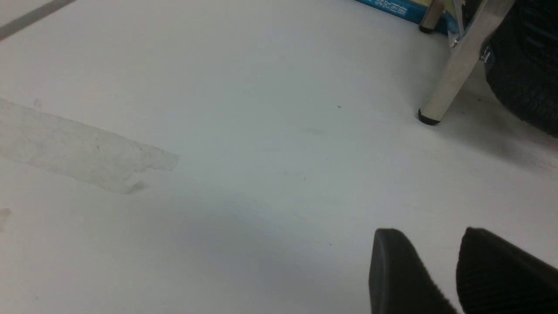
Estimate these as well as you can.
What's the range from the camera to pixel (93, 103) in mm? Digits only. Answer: 298
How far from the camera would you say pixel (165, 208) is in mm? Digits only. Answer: 246
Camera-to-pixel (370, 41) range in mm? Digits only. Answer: 483
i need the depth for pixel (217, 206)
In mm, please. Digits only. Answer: 257
